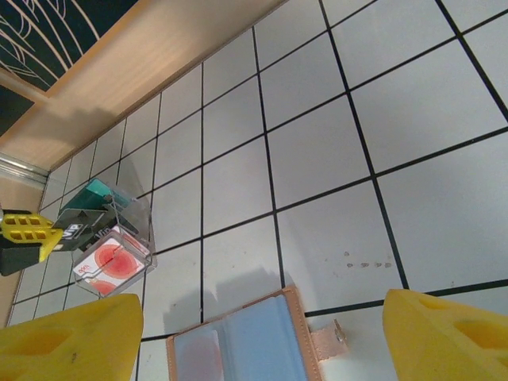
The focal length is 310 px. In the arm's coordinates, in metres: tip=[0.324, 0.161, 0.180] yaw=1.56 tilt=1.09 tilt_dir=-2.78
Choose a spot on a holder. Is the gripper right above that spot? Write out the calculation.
Holder: at (262, 329)
Where the gripper would land: (404, 339)
Offset right in the image ~ -0.111 m
Offset up in the image ~ 0.014 m
Image right, in the arm's axes = (cos(yaw), sin(yaw)) = (cos(1.56), sin(1.56)) = (0.011, 1.000)
Image up, in the arm's axes = (-sin(yaw), cos(yaw)) = (-1.000, 0.011)
Move = offset right * image right + offset up * image up = -0.111 * (0.011, 1.000) + 0.014 * (-1.000, 0.011) = (-0.015, -0.111) m
Goal = tip + move = (0.324, 0.161) + (-0.015, -0.111) = (0.309, 0.050) m
Length of the move = sqrt((-0.015)**2 + (-0.111)**2) = 0.112 m
Lined up (within 0.02 m)? 0.112 >= 0.02, so no
